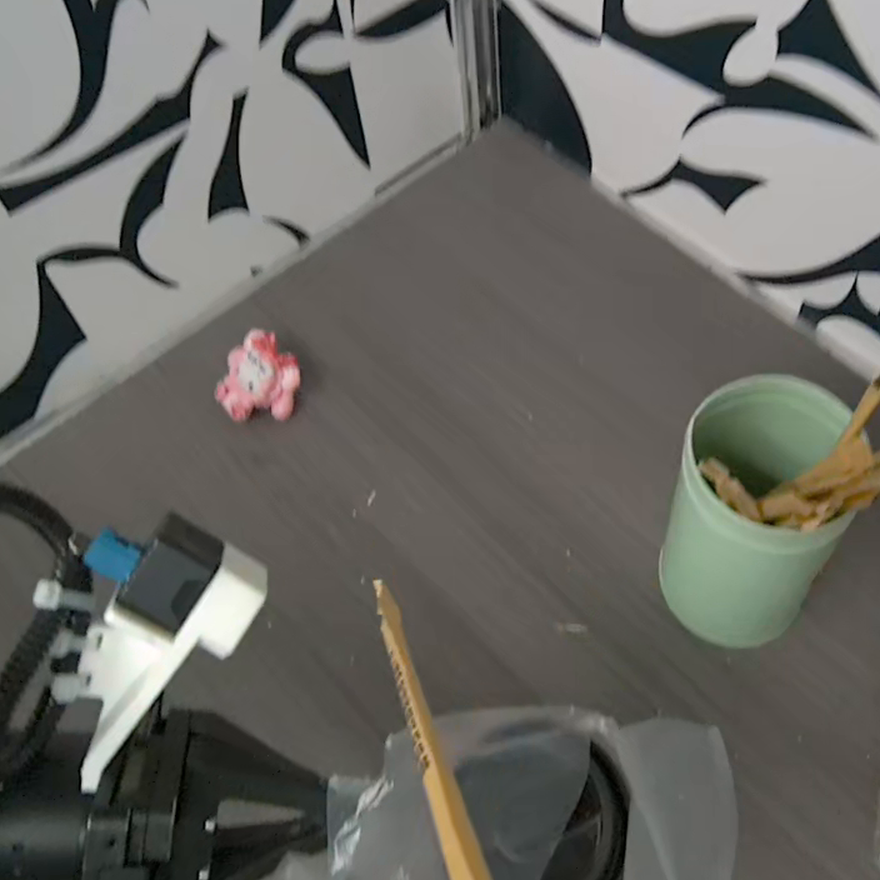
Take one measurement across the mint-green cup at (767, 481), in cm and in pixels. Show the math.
Real size ≈ 17.5 cm
Edge pixels: (734, 647), (789, 376)
Size in the image = √((789 - 734)² + (647 - 376)²) = 277 px
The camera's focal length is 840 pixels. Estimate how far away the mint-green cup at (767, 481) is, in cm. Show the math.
Depth = focal length × real size / size in the image = 840 × 17.5 / 277 = 53.1 cm
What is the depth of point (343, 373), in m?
0.74
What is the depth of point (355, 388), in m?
0.73
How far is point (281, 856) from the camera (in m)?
0.36
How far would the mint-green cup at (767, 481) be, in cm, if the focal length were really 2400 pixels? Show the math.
Depth = focal length × real size / size in the image = 2400 × 17.5 / 277 = 151.6 cm
